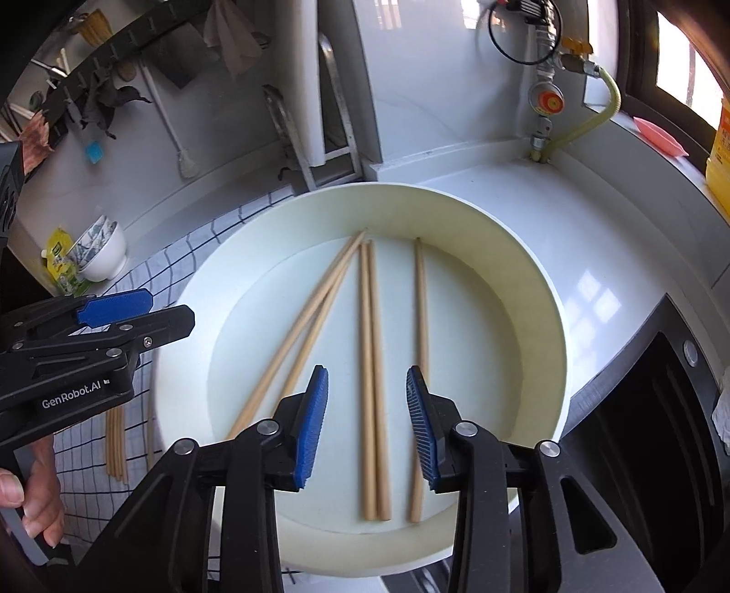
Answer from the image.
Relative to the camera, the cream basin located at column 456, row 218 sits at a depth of 220 millimetres.
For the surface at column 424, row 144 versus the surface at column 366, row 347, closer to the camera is the surface at column 366, row 347.
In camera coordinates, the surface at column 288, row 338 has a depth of 224 millimetres.
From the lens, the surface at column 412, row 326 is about 217 millimetres away.
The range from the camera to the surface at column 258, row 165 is 484 millimetres.
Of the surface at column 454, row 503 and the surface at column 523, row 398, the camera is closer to the surface at column 454, row 503.
